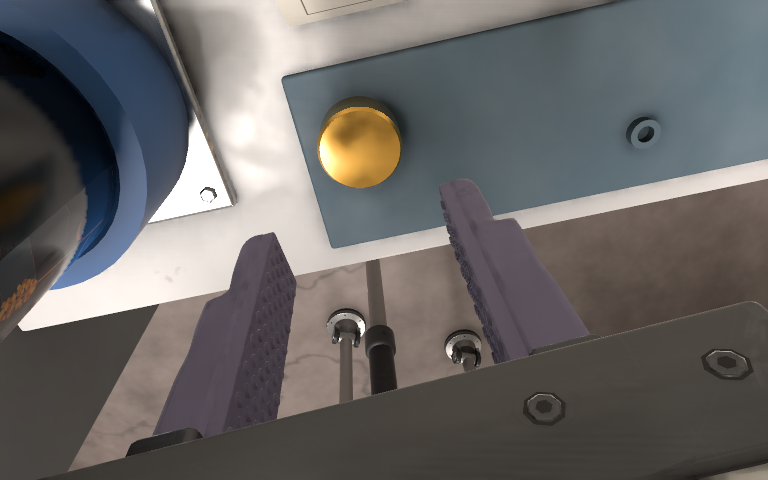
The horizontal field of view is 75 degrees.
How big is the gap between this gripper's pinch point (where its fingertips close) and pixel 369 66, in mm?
98

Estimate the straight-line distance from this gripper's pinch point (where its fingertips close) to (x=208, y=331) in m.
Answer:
0.057

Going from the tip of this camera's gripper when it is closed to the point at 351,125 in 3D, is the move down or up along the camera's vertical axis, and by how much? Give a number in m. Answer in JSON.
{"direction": "up", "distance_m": 0.047}

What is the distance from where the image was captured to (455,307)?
1250mm

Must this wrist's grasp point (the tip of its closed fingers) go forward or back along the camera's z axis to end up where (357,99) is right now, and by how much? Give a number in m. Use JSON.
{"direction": "forward", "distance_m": 0.065}

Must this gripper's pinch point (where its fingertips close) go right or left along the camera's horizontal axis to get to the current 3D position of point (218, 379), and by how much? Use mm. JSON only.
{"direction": "left", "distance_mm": 26}

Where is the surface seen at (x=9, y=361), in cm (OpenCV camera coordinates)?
(-23.4, 7.6, 31.2)

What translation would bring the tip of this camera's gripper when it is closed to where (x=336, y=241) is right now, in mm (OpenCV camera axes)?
(-19, 2, 106)

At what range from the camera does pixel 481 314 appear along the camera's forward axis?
4.13 inches

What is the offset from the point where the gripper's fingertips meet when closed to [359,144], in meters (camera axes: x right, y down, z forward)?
(-0.004, -0.039, 0.060)

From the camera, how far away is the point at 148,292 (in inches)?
10.75

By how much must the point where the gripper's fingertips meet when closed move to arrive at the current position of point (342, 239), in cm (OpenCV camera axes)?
(-1.6, 0.1, 10.6)

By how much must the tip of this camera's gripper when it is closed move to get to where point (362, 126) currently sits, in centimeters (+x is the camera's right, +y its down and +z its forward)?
(-0.3, -4.6, 5.7)

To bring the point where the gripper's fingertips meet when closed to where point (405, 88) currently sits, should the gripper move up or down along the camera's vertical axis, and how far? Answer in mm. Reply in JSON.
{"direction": "up", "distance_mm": 66}

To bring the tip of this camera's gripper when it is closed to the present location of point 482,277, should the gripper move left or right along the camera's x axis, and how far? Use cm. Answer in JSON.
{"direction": "right", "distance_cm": 2.6}

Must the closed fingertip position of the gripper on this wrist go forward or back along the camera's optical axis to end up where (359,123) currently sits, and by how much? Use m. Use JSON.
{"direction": "forward", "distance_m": 0.056}

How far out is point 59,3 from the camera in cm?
16.9

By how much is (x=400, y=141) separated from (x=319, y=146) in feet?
0.114

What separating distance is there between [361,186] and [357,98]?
3.8cm

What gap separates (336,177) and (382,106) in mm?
37
